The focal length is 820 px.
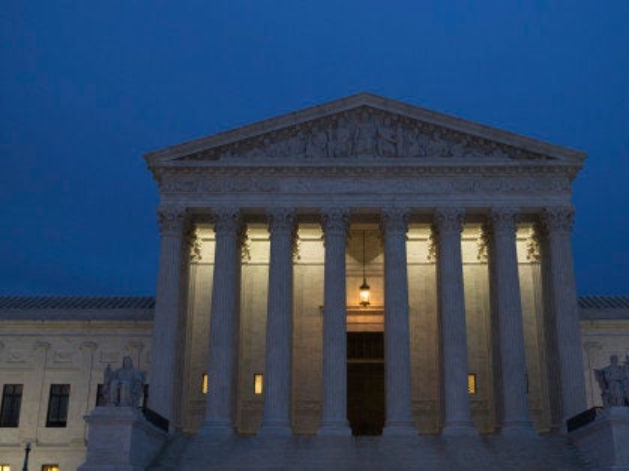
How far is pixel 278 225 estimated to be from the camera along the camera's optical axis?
37.7 meters

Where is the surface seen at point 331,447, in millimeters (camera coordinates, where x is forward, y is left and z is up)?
(32581, -662, -8452)

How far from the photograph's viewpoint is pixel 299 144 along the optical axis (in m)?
38.6

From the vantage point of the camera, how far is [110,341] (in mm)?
43717

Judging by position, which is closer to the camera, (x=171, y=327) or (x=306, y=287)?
(x=171, y=327)

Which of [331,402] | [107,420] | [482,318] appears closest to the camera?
[107,420]

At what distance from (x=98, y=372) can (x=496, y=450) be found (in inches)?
845

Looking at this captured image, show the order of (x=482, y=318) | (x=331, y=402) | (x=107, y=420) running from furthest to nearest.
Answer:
(x=482, y=318) → (x=331, y=402) → (x=107, y=420)

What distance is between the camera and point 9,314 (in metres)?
44.5

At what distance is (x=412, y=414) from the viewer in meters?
38.3

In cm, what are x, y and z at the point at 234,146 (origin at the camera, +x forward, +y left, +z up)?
(3873, 372, 420)

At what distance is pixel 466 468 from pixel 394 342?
25.1ft

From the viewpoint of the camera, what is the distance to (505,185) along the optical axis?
37786 millimetres

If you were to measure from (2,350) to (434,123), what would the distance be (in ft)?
83.0

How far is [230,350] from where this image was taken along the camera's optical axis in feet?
119

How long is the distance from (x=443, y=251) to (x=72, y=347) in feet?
66.7

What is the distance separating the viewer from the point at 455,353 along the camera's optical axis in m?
35.8

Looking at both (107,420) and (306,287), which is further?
(306,287)

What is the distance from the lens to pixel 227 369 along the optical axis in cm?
3595

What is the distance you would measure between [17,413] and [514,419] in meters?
25.0

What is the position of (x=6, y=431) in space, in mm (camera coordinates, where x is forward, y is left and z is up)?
(42282, 15490, -9882)

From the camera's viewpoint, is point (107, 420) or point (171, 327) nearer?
point (107, 420)

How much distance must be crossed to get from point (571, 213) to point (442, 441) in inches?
474
